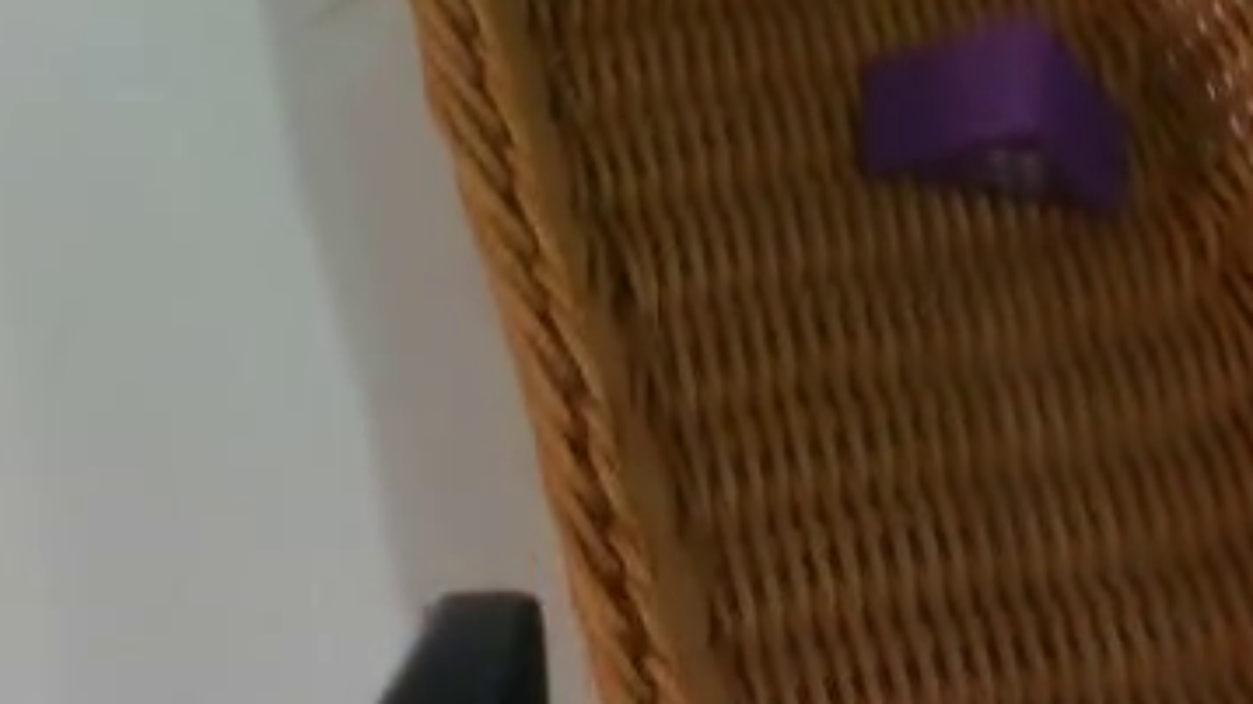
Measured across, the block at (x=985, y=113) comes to 4 centimetres.
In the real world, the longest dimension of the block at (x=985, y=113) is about 6 centimetres.
